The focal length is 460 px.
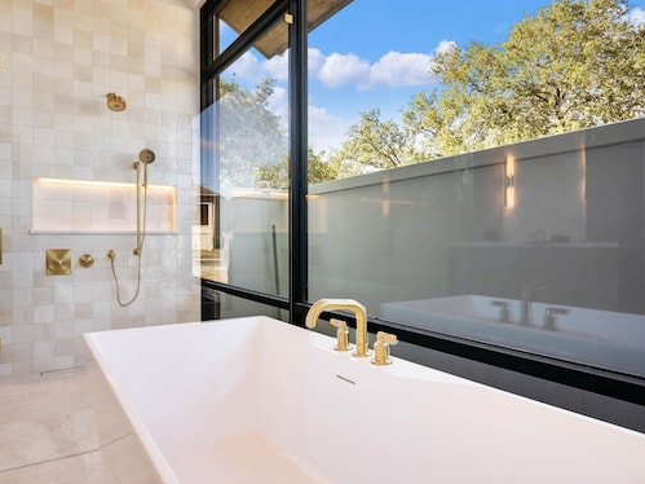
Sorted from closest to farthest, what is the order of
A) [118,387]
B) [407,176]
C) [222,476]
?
[118,387] → [222,476] → [407,176]

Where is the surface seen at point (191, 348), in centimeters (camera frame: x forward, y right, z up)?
(217, -62, -51)

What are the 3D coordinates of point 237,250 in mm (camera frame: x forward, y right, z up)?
(3076, -578, -56)

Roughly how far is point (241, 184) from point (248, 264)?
548 mm

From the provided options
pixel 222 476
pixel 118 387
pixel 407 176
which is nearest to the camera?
pixel 118 387

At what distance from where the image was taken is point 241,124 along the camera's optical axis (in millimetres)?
3151

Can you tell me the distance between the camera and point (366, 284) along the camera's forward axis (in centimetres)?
251

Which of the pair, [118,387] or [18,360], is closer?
[118,387]

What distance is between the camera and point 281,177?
2.98 metres

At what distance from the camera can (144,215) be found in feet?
9.50

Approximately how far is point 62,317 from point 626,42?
2.98 meters

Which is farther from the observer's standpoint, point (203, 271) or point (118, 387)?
point (203, 271)

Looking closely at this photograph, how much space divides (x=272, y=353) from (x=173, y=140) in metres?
1.63

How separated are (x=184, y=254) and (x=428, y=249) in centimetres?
165

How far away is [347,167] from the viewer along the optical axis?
2.69m

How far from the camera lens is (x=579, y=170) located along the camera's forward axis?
155 cm

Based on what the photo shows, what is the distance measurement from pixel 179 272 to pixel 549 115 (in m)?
2.29

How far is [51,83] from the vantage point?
2666 mm

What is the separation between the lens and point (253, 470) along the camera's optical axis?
6.04 feet

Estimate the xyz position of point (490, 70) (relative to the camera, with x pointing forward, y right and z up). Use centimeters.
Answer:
(188, 68, 70)

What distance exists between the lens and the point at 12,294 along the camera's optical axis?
2.59 m

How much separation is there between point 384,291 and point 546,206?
0.96 meters

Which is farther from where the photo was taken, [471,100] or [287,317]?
[287,317]
